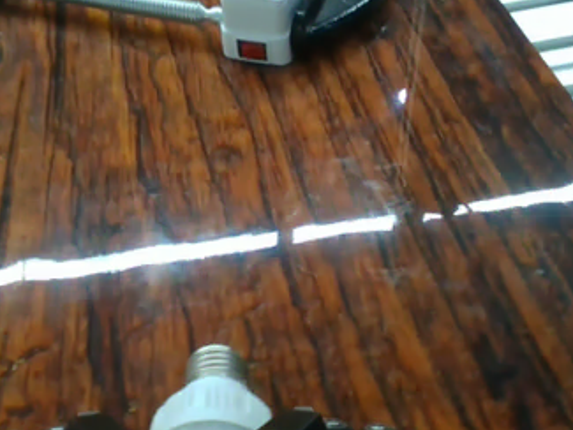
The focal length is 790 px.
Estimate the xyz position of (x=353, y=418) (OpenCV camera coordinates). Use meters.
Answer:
(0.027, 0.082, 0.328)

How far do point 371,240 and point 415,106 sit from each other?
0.097 meters

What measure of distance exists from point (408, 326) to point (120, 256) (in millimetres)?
141

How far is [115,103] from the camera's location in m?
0.463

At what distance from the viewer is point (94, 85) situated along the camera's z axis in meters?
0.474

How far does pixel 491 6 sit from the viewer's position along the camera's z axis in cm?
49.8

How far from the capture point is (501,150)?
0.420m

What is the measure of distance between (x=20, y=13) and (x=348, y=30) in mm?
224

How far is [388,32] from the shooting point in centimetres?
48.8

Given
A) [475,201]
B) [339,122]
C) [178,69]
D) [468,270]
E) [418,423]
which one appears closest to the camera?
[418,423]

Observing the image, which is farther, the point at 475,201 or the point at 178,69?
the point at 178,69

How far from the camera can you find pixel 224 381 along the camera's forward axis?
298mm

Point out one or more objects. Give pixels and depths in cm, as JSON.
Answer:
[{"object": "white socket block", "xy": [261, 11], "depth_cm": 45.0}, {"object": "white bulb", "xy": [208, 399], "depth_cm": 28.4}]

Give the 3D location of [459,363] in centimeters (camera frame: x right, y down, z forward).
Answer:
(7.1, 6.2, 34.2)

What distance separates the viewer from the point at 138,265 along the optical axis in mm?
384

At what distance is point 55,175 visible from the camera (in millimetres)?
427

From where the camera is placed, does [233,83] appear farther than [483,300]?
Yes

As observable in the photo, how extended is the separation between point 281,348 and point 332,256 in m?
0.055
